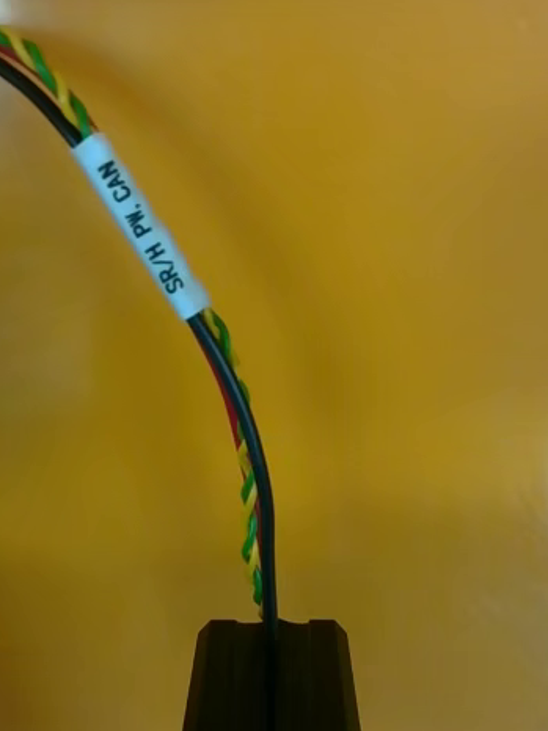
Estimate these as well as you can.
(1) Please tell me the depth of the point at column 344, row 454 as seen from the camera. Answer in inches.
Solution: Around 4.3 in.
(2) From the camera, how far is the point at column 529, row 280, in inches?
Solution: Around 3.8 in.
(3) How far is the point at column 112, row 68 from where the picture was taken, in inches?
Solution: Around 3.3 in.
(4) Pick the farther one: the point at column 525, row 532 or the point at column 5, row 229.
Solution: The point at column 525, row 532.
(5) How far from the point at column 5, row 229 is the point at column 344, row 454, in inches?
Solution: Around 2.6 in.
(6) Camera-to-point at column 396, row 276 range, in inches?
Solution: Around 3.8 in.
